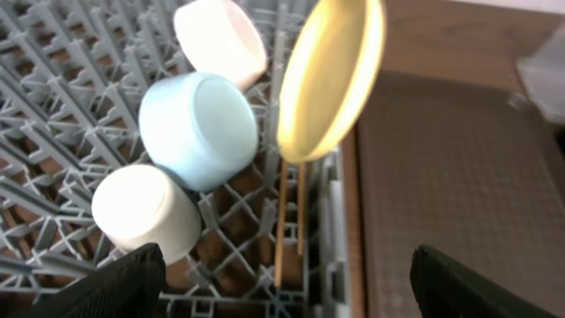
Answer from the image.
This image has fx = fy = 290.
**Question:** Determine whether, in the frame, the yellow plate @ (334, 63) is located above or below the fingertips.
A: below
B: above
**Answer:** B

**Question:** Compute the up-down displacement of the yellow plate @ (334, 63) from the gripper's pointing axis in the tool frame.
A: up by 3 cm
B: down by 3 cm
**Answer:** A

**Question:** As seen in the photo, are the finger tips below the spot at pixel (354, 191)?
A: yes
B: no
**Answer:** A

